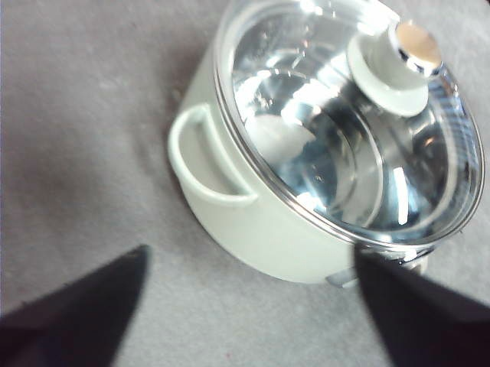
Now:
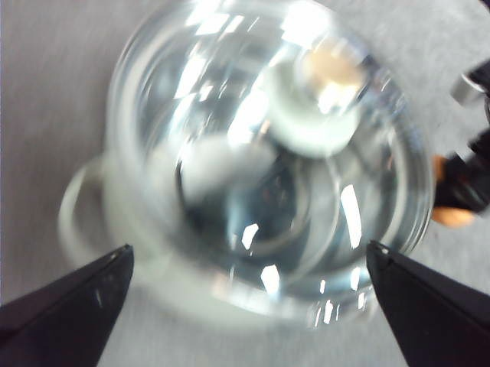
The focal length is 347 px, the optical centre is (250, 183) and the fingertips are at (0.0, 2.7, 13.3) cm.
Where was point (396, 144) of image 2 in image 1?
[446, 131]
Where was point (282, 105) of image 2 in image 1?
[363, 71]
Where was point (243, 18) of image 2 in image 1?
[329, 6]
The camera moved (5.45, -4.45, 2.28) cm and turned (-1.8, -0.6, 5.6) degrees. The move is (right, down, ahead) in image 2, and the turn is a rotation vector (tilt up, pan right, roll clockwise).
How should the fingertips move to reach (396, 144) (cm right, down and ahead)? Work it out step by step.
In image 1: (446, 131)
Lens distortion: small
Corrected for the turn = (446, 131) rotated by (1.8, 0.6, -5.6) degrees = (445, 100)
Shift in x = 445 - 396 = 49 px
Pixels from centre = 445 - 250 = 195 px
Depth = (focal length · move right - pixels from centre · move ahead) / shift = (347 · 5.45 - 195 · 2.28) / 49 = (1891.15 - 444.6) / 49 = 1446.55 / 49 = 29.5 cm
Right of the camera = (x - centre x) · depth / focal length = (396 - 250) · 29.5 / 347 = 12.4 cm
Down from the camera = (y - centre y) · depth / focal length = (144 - 183) · 29.5 / 347 = -3.3 cm
Offset = (right, down, depth) - fingertips = (12.4, -3.3, 29.5) - (0.0, 2.7, 13.3) = (12.4, -6.0, 16.2) cm
Between the fingers? no
